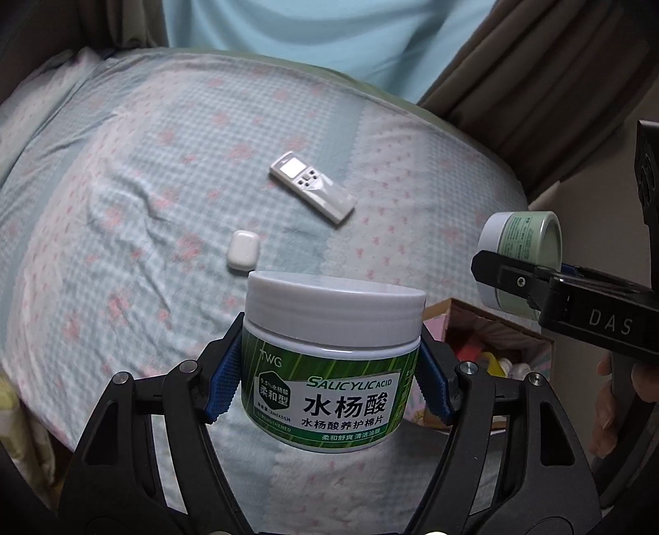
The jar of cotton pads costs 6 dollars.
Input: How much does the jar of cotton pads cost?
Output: 6 dollars
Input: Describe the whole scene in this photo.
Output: A black gripper with blue pads holds a jar with a green label above a bed with a pale blue and pink patterned cover. A remote control and a small white case lie on the bed, and an open box of assorted items sits near its edge. On the right, another gripper marked DAS holds a second jar, with dark curtains and a light blue cloth in the background.
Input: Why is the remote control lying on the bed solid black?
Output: The remote control on the bed is not black; it is a pale white or light grey.
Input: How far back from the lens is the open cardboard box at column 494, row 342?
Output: 377mm
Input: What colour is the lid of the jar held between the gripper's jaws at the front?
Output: The lid is white.
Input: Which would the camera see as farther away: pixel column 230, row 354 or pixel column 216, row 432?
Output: pixel column 216, row 432
